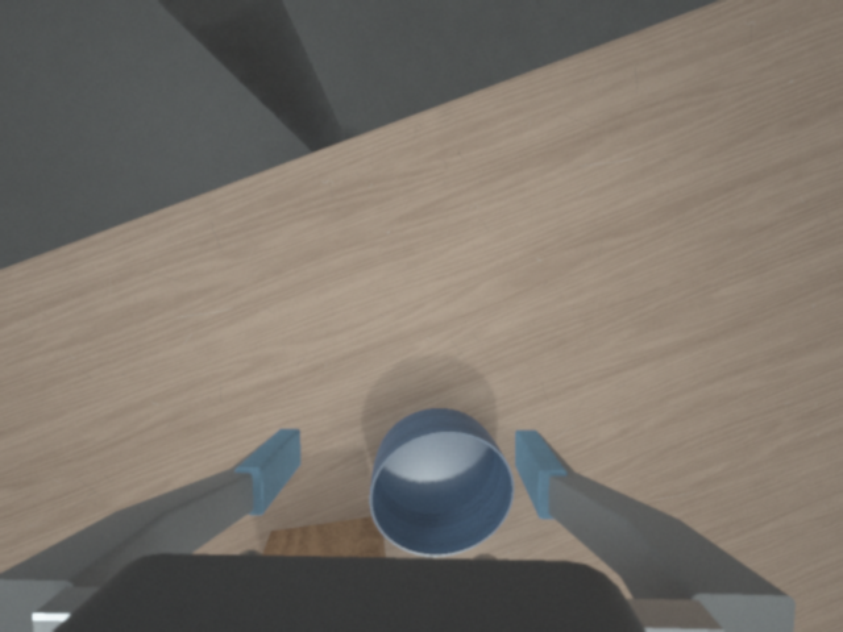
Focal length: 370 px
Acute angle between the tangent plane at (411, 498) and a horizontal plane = 0°
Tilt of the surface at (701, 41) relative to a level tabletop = 0°
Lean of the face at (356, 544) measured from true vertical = 0°
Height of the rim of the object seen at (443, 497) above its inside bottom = 3.3 cm
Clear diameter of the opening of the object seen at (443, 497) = 8.8 cm
